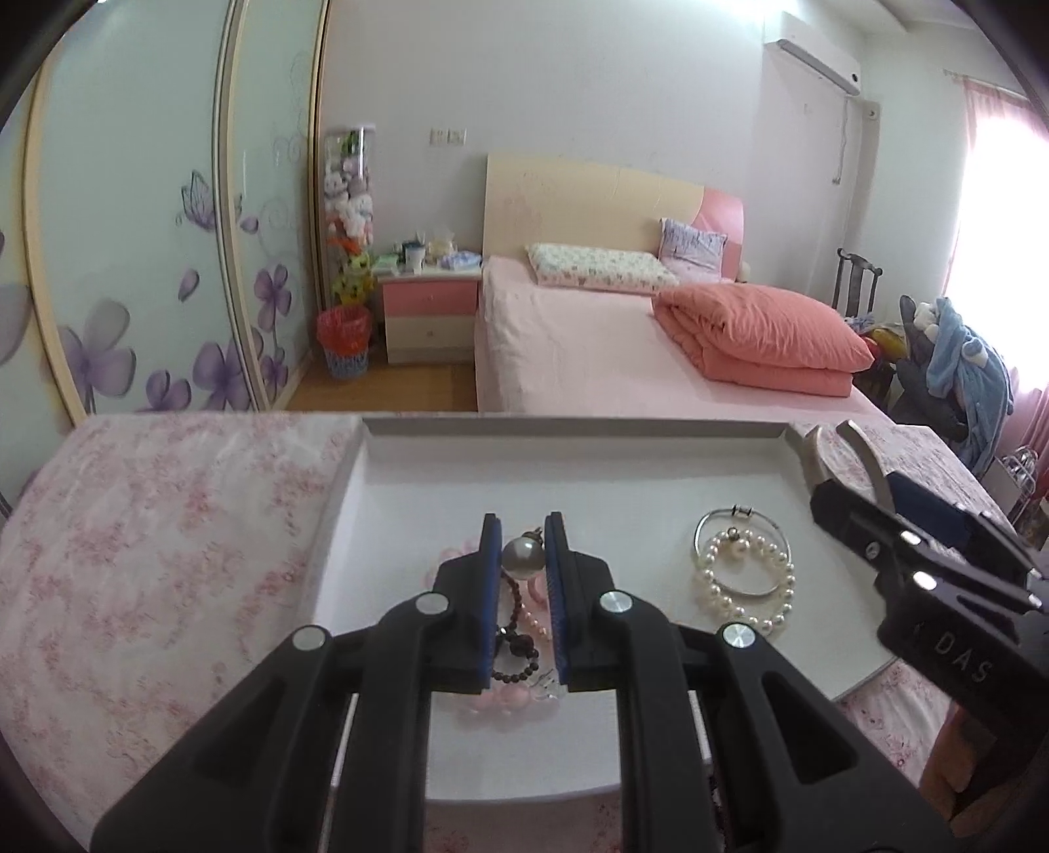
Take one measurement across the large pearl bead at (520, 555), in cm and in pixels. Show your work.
True span: about 1.3 cm
Edges: (510, 541), (534, 574)
Span in the image = sqrt((534 - 510)^2 + (574 - 541)^2) = 41 px
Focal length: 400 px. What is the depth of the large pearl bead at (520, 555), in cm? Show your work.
Distance = focal length * true span / span in the image = 400 * 1.3 / 41 = 12.7 cm
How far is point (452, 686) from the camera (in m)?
0.063
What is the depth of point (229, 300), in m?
1.066
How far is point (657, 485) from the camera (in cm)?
25.9
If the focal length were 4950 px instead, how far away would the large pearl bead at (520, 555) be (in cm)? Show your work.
Distance = focal length * true span / span in the image = 4950 * 1.3 / 41 = 157.0 cm
